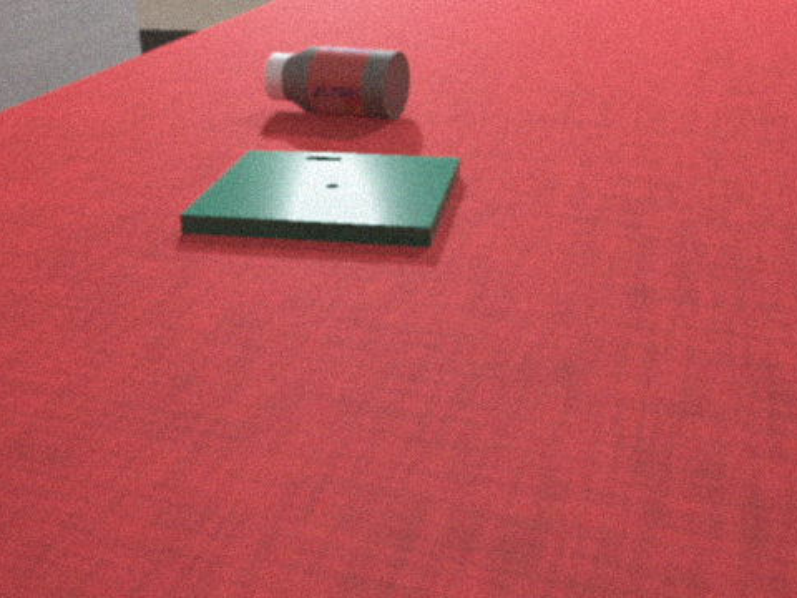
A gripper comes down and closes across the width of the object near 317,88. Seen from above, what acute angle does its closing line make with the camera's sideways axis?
66°.
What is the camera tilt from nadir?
64°.
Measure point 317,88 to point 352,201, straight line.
17.5 cm.
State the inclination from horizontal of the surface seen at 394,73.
89°.
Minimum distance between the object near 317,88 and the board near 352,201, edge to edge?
8.3 cm.
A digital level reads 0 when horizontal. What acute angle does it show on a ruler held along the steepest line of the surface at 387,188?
0°.
